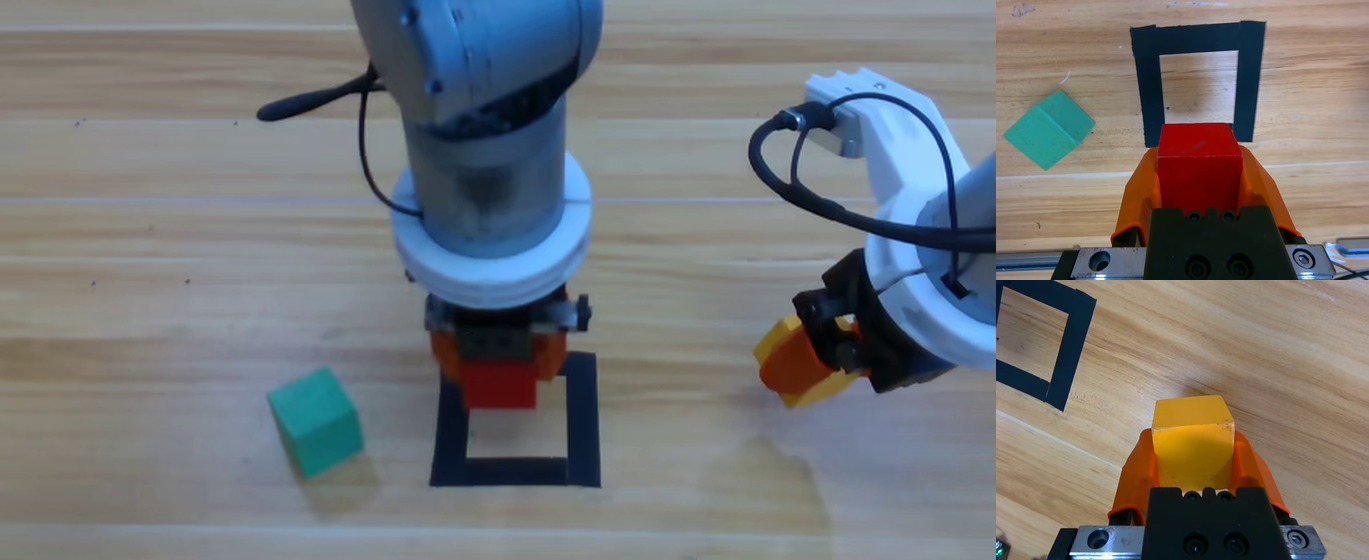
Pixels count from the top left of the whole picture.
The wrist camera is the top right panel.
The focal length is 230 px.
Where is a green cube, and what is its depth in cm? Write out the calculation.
Position in the image: (1049, 129)
Edges: (1025, 154), (1077, 105)
Size in pixels = sqrt((1077 - 1025)^2 + (154 - 105)^2) = 71 px
Real size ≈ 5.6 cm
Distance = focal length * real size / size in pixels = 230 * 5.6 / 71 = 18.1 cm
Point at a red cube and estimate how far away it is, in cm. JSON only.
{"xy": [1199, 164], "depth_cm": 10.7}
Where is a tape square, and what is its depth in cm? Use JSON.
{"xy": [1146, 81], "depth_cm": 19.1}
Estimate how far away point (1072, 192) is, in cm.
24.4
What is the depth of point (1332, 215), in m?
0.264
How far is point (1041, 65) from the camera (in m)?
0.183
